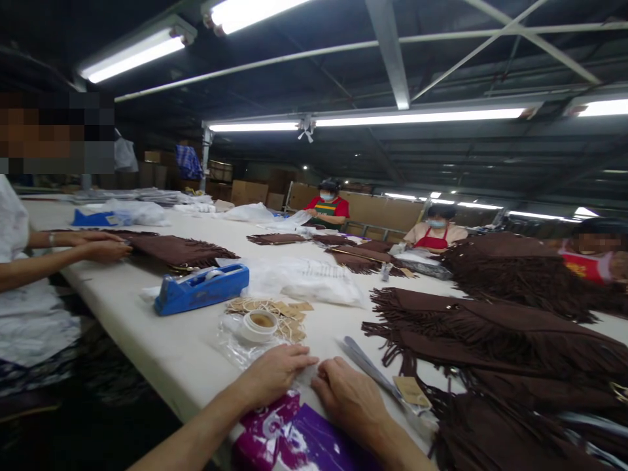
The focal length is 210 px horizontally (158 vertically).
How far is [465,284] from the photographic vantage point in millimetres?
997

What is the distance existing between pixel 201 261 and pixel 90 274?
28.6 centimetres

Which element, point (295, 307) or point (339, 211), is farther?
point (339, 211)

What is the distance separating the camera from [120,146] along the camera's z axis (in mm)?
1488

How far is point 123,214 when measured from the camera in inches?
39.54

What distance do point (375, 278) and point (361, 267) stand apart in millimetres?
106

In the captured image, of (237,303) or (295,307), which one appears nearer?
(237,303)

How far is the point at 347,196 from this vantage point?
3.528 meters

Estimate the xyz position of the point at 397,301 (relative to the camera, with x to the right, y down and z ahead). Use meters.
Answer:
(0.265, 0.279, 0.675)

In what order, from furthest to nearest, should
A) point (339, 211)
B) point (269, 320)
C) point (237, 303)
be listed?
1. point (339, 211)
2. point (237, 303)
3. point (269, 320)

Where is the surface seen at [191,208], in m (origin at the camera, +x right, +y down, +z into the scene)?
(-1.062, -0.308, 1.719)

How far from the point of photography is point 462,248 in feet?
3.691

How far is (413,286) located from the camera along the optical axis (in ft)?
2.904

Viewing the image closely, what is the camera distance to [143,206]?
113.6 centimetres

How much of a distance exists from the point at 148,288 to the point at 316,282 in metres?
0.470

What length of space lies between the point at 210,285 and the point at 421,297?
0.644 m

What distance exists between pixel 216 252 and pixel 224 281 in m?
0.264

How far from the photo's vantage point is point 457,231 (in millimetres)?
1852

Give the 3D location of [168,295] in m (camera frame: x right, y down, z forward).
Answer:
(-0.326, 0.179, 0.447)

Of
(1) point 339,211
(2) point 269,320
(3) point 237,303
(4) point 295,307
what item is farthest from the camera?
(1) point 339,211

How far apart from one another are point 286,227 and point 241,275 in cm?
110.3

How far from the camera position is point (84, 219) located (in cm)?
94.5

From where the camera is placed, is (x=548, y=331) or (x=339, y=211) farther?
(x=339, y=211)
